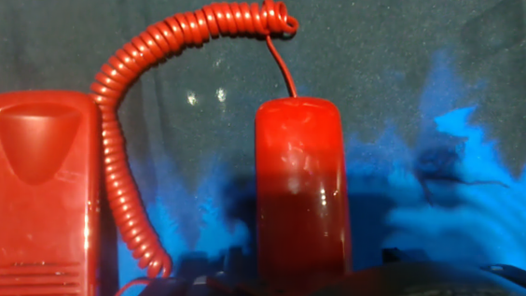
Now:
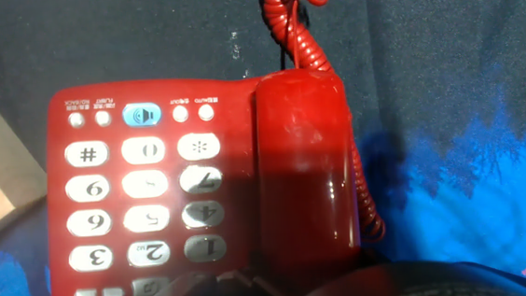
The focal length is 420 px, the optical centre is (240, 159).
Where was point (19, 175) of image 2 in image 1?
out of view
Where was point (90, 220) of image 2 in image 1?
out of view
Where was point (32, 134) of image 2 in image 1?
out of view
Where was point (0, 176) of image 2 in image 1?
out of view
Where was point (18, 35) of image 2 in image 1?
out of view
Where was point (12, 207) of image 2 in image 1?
out of view
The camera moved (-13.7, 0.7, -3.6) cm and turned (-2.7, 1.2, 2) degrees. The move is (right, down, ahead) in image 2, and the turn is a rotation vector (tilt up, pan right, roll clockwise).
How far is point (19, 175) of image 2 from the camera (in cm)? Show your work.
In image 1: out of view, so can't triangulate
Depth by eye ≈ 23.2 cm
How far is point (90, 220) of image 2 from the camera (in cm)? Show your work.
In image 1: out of view, so can't triangulate
Depth by eye ≈ 22.9 cm
